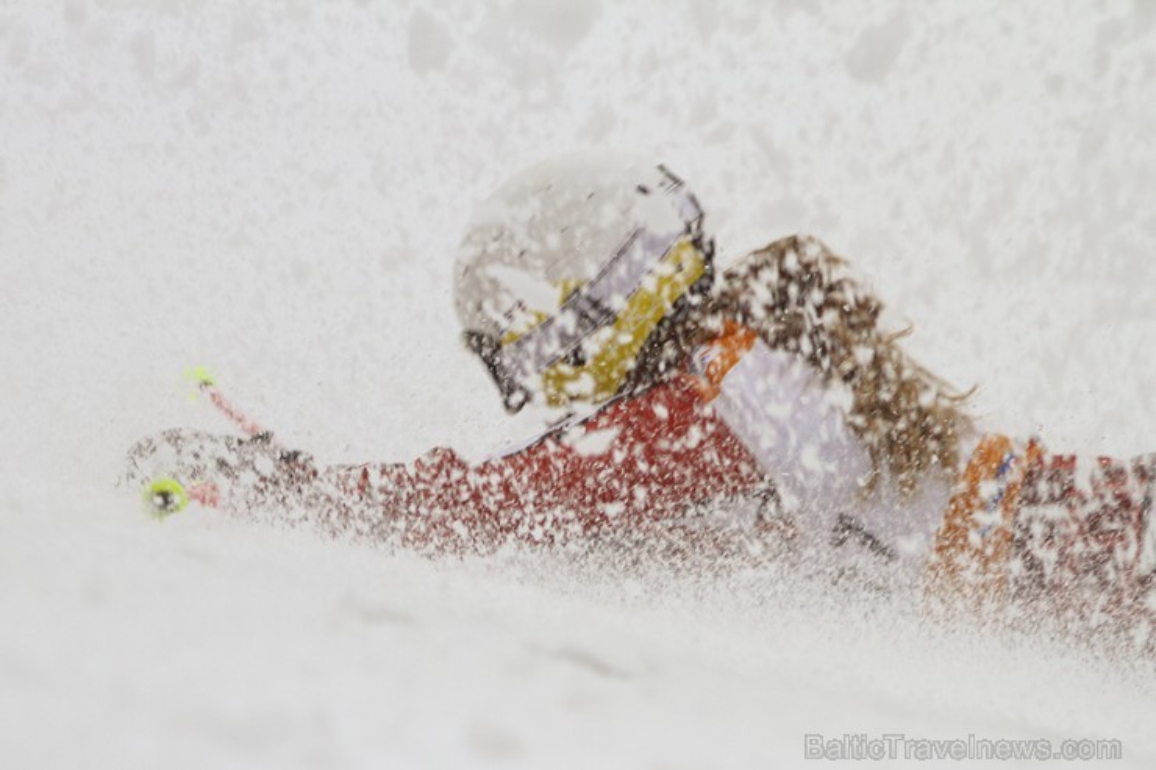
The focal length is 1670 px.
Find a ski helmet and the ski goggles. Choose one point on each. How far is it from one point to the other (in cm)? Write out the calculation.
Ski helmet: at (577, 275), depth ≈ 140.9 cm
Ski goggles: at (603, 316), depth ≈ 141.3 cm
Gap across the image ≈ 4.1 cm
Depth gap = 141.3 - 140.9 = 0.4 cm
Distance = sqrt(gap across the image^2 + depth gap^2) = sqrt(4.1^2 + 0.4^2) = 4.1 cm
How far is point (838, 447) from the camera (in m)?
1.43
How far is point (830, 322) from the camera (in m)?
1.47
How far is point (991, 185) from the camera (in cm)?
179.4
